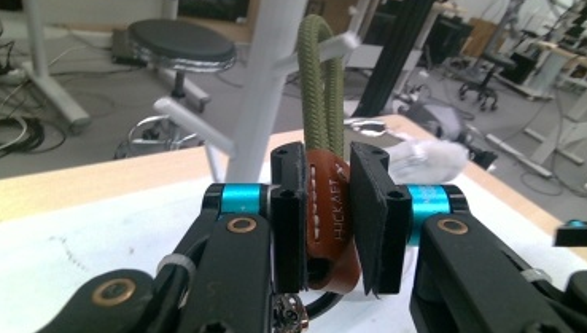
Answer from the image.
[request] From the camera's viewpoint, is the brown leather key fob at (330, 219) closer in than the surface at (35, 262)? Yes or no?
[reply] Yes.
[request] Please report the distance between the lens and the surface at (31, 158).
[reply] 1.16 meters.
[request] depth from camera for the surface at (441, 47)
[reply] 3.46 meters.
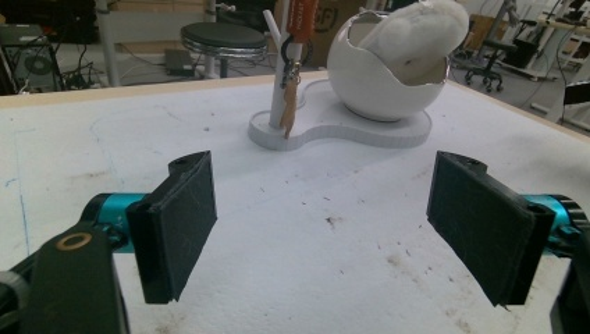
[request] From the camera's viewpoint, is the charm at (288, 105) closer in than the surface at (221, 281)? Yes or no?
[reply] No.
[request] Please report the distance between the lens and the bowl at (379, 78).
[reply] 0.30 meters.
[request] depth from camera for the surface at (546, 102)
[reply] 2.93 meters.
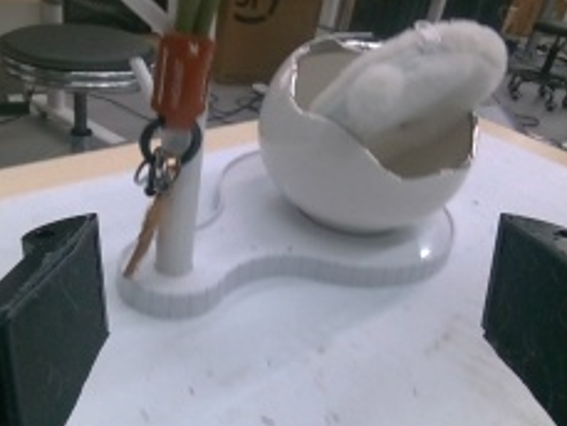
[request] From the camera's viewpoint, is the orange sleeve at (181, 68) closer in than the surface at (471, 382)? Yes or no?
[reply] Yes.
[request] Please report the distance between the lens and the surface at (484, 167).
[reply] 0.54 meters.
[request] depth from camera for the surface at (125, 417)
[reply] 0.21 meters.
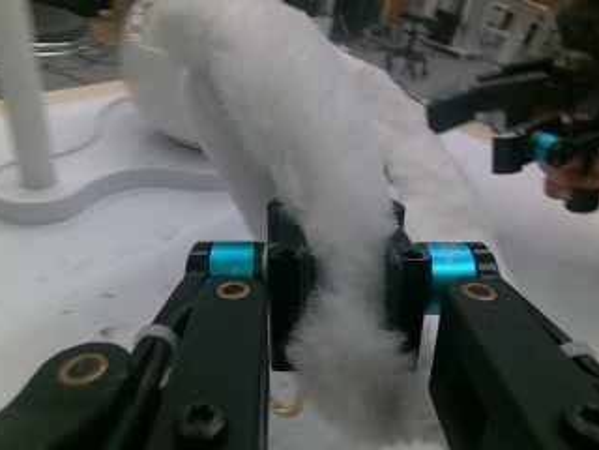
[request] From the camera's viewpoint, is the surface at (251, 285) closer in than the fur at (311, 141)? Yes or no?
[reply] Yes.
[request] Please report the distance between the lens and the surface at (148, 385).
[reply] 0.06 meters.
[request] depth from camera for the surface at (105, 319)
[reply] 0.20 meters.
